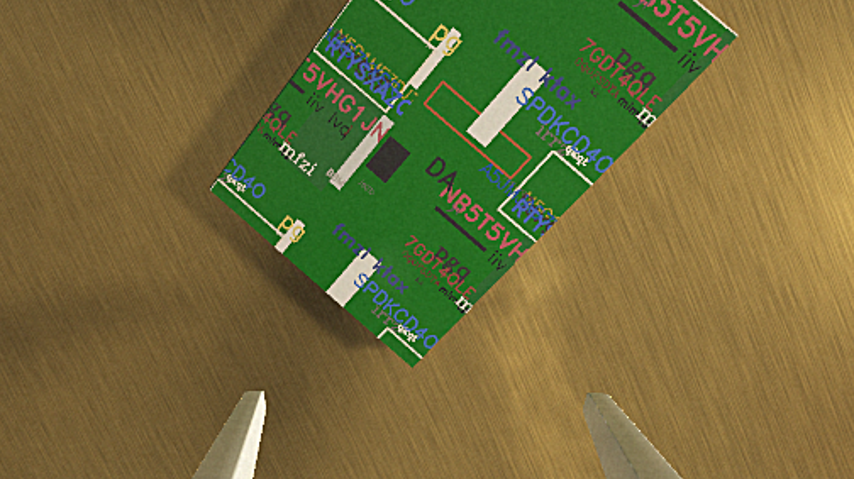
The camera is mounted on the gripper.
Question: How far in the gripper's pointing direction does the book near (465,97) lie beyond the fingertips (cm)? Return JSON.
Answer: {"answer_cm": 10.8}

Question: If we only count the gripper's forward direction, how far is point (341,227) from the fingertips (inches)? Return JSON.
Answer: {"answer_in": 3.8}

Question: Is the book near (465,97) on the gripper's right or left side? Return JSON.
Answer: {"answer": "right"}

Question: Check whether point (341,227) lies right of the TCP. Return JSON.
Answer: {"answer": false}

